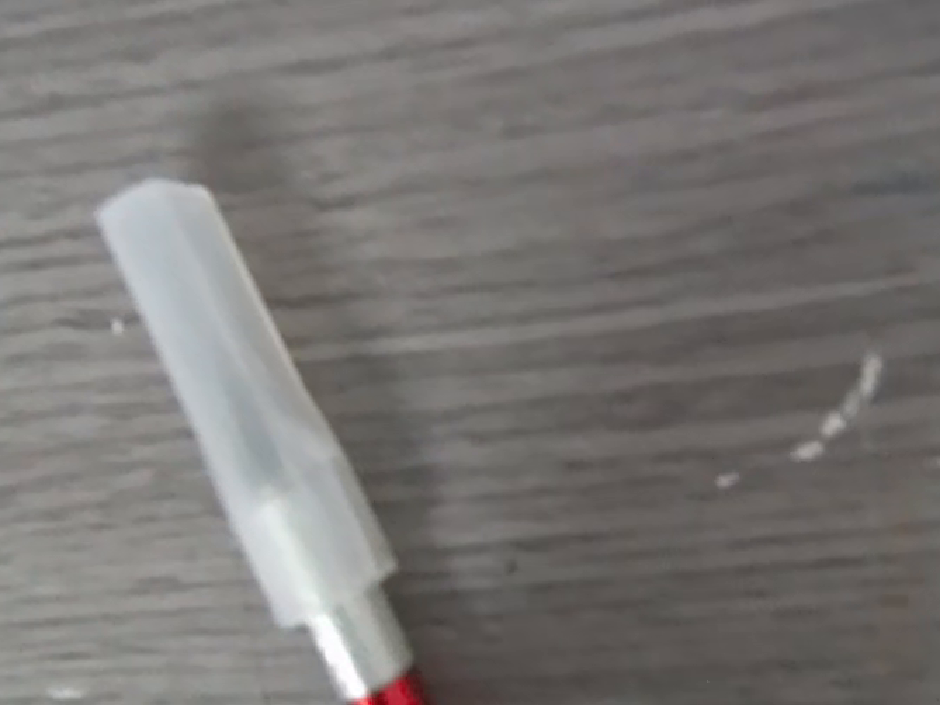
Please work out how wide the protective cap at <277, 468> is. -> 1.1 cm
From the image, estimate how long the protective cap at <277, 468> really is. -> 4.4 cm
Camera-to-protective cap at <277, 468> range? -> 9.2 cm
